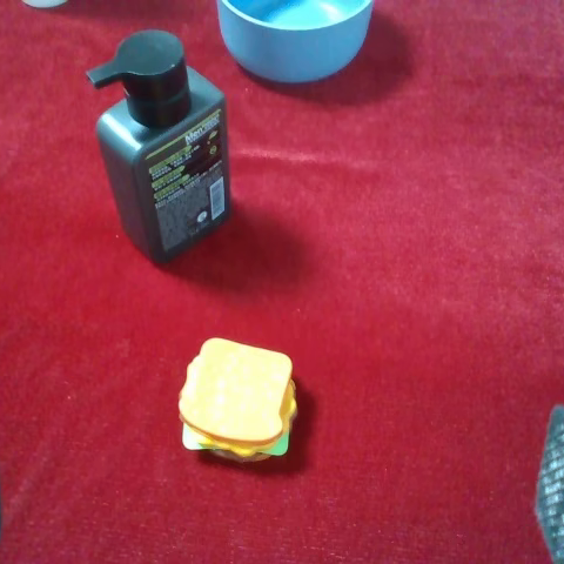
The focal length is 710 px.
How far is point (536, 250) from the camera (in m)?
0.417
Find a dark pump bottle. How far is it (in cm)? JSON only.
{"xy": [161, 165], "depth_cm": 35.2}
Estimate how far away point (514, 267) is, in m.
0.411
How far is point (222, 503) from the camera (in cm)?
34.1
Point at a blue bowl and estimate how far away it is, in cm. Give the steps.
Location: (297, 35)
Edges: (225, 41), (363, 41)
Size in the image = 363 - 225 = 138 px
True size: about 9.5 cm
Depth = focal length * true size / size in the image = 710 * 9.5 / 138 = 48.9 cm
